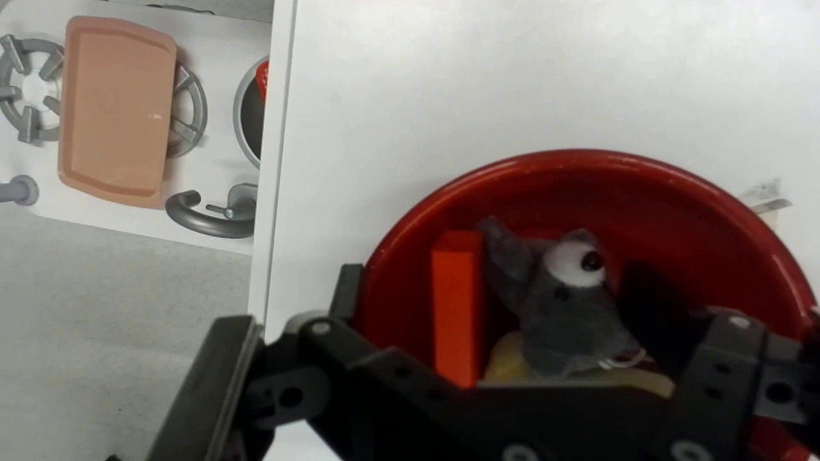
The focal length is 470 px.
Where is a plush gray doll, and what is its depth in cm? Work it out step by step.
Pixel: (567, 326)
Opposite edges: (512, 312), (606, 272)
Size in the image = sqrt((606 - 512)**2 + (312 - 272)**2) = 102 px
Physical size ~ 3.8 cm
Distance = focal length * physical size / size in the image = 470 * 3.8 / 102 = 17.5 cm
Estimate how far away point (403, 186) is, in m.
0.214
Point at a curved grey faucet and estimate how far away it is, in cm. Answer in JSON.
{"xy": [213, 225], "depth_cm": 47.8}
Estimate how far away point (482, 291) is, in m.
0.182
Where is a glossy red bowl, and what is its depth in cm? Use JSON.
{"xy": [679, 217], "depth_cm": 16.6}
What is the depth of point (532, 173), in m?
0.158
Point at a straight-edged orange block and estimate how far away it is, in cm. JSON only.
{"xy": [457, 307], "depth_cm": 17.1}
